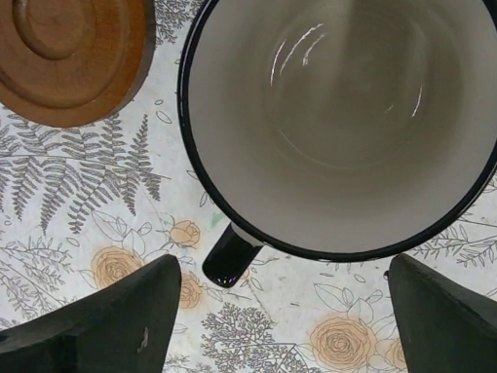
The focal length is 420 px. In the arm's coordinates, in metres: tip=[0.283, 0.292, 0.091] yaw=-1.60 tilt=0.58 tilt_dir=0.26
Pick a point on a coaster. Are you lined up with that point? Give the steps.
Coaster: at (54, 31)
Going straight down, the gripper lands at: (314, 196)
Offset right in the picture ≈ -0.135 m
Offset up in the picture ≈ 0.086 m
Picture right, in the arm's axes = (cos(yaw), sin(yaw)) = (cos(-1.60), sin(-1.60)) = (-0.029, -1.000)
Picture up, in the arm's axes = (-sin(yaw), cos(yaw)) = (1.000, -0.029)
Move = offset right × picture right + offset up × picture up = -0.135 × (-0.029, -1.000) + 0.086 × (1.000, -0.029) = (0.090, 0.133) m
Goal = tip + move = (0.283, 0.292) + (0.090, 0.133) = (0.373, 0.425) m
Length of the move = √(0.090² + 0.133²) = 0.161 m
Lined up (within 0.02 m)? 0.161 ≥ 0.02, so no
